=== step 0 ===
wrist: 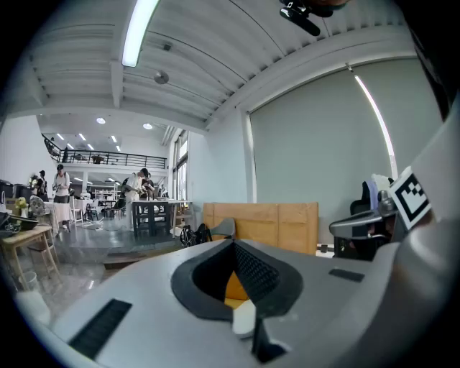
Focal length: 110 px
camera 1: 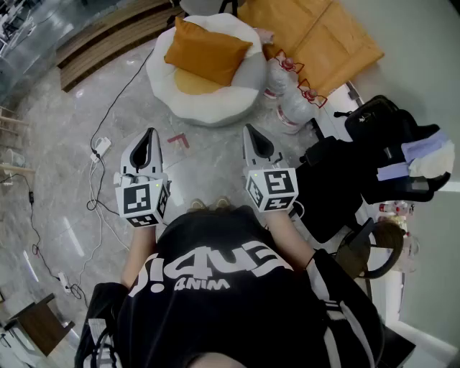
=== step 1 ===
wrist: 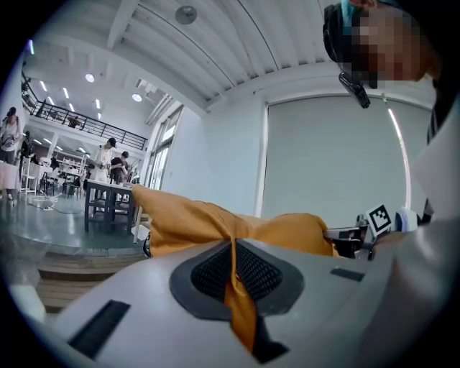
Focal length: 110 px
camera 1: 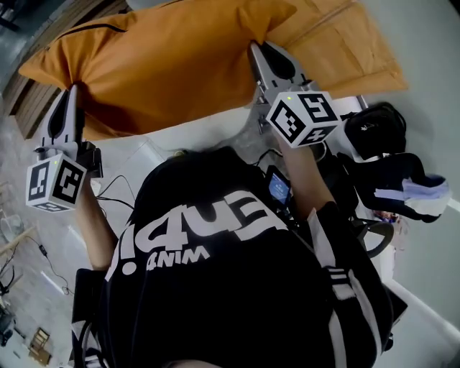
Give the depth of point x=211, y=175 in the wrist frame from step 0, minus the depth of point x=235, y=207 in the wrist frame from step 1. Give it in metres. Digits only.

1.06

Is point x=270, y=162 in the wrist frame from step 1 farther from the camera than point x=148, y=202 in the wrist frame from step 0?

No.

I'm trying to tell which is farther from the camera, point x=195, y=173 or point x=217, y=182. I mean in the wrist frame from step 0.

point x=195, y=173

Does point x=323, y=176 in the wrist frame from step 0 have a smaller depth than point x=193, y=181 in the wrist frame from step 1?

Yes.

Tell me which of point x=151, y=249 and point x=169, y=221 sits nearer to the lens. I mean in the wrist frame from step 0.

point x=151, y=249

